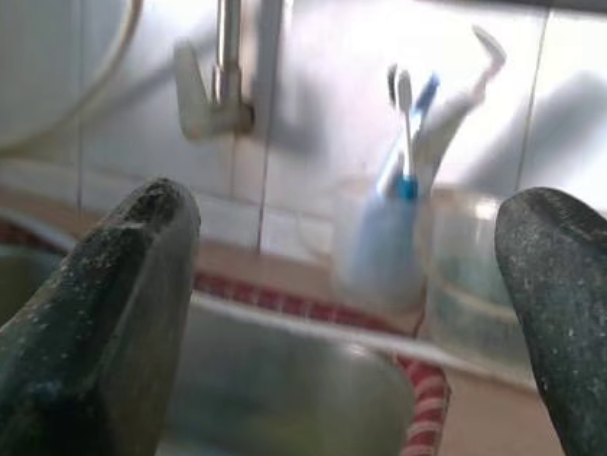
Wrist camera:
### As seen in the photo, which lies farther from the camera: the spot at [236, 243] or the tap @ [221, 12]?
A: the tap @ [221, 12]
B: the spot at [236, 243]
B: the spot at [236, 243]

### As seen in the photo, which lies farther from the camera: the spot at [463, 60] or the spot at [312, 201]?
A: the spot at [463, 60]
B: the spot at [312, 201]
B: the spot at [312, 201]

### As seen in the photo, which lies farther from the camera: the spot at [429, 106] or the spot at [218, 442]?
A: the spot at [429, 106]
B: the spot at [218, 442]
B: the spot at [218, 442]

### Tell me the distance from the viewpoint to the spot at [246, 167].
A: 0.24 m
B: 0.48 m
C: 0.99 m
B: 0.48 m

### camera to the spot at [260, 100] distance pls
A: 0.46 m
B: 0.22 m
A: 0.46 m

